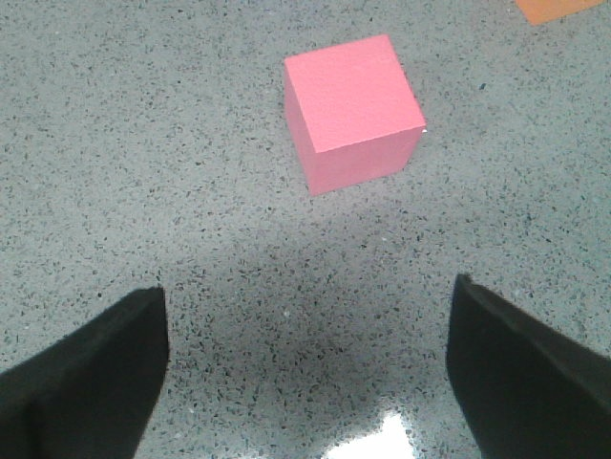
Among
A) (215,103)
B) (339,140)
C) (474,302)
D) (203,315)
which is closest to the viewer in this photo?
(474,302)

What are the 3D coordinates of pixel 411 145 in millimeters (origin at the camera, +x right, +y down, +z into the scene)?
(58, -34, 258)

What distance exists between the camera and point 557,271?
273 millimetres

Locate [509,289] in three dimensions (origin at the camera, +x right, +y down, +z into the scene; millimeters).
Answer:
(116, 46, 269)

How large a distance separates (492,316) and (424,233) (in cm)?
18.8

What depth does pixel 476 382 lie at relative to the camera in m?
0.099

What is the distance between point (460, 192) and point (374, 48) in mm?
102

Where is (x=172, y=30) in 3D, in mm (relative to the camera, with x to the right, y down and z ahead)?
(-92, -122, 324)

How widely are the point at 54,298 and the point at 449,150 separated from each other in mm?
248

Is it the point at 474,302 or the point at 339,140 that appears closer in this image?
the point at 474,302

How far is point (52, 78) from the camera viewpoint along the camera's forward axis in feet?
1.011

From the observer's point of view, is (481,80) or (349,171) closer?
(349,171)

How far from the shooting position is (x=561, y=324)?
26.2cm

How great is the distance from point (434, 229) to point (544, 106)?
11.6 cm

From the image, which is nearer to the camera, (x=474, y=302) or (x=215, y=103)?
(x=474, y=302)

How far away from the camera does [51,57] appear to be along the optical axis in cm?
31.4

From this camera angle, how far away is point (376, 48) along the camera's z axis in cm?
25.4

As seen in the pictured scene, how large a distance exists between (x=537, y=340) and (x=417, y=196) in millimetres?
209

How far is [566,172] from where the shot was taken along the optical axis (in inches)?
11.59

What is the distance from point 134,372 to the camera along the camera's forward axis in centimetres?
9.4

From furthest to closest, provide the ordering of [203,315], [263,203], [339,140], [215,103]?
[215,103] > [263,203] > [203,315] > [339,140]

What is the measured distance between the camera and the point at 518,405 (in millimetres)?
84

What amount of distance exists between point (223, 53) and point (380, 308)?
196 mm
